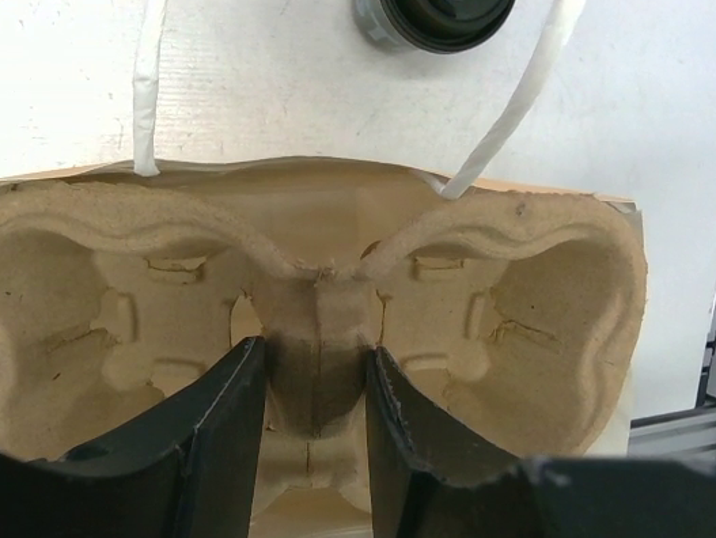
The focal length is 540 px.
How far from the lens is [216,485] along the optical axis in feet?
0.258

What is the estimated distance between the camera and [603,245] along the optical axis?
6.36 inches

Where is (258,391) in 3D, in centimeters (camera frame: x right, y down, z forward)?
(-2.3, 2.8, 11.9)

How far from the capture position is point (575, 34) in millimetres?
450

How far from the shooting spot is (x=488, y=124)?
0.442 meters

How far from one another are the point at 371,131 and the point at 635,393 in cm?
39.8

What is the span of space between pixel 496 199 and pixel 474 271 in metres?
0.046

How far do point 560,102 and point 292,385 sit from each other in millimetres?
403

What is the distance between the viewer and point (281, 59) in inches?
14.94

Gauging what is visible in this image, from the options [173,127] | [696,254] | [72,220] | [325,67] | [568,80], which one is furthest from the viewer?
[696,254]

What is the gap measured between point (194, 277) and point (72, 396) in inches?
2.15

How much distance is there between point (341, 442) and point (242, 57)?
29.9cm

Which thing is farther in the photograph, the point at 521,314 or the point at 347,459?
the point at 521,314

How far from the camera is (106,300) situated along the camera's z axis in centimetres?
17.2

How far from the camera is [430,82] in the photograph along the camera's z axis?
419 millimetres

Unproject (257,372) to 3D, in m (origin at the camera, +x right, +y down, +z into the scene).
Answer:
(-0.022, 0.023, 0.116)

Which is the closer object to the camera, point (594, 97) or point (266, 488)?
point (266, 488)

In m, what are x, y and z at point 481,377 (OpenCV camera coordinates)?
(0.046, 0.041, 0.202)

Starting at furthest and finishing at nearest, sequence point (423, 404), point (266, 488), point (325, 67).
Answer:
1. point (325, 67)
2. point (266, 488)
3. point (423, 404)

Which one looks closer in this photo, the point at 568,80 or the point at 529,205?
the point at 529,205

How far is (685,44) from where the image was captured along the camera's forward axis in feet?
1.592

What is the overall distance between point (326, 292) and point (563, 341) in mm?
90

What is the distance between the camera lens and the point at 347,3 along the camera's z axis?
1.264ft
